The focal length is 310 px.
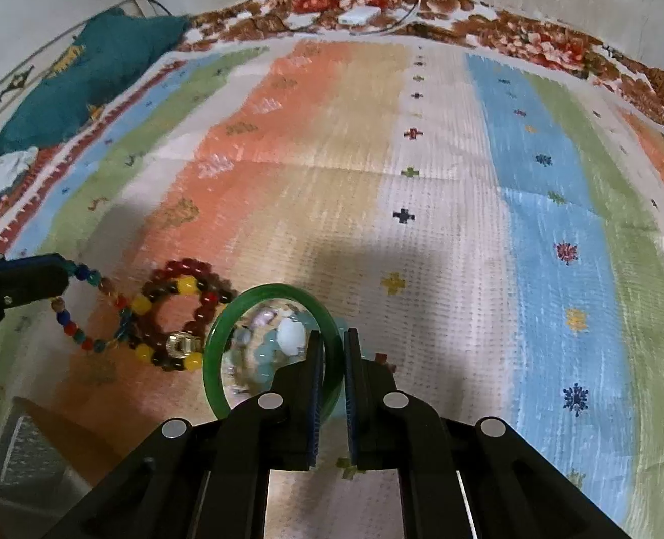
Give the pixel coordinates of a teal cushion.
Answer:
(86, 78)

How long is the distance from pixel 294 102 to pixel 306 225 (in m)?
0.215

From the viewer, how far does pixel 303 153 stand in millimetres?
285

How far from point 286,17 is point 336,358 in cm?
86.0

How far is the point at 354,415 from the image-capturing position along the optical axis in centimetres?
7.7

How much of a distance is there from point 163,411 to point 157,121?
1.353ft

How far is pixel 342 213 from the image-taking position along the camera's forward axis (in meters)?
0.237

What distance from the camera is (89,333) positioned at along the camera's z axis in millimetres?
192

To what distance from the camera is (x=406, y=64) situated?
0.405 m

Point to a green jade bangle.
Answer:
(238, 311)

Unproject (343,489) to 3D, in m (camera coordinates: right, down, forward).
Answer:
(0.005, 0.111, 0.128)

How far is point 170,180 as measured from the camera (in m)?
0.285

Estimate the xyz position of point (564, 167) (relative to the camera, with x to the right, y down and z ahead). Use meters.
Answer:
(0.248, -0.109, 0.251)

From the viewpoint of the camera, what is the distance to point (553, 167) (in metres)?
0.250

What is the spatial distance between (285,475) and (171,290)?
0.142 meters

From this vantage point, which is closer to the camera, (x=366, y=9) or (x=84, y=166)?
(x=84, y=166)

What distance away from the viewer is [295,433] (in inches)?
2.80

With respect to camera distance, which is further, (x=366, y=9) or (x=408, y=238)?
(x=366, y=9)

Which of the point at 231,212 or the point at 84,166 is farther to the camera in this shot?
the point at 84,166
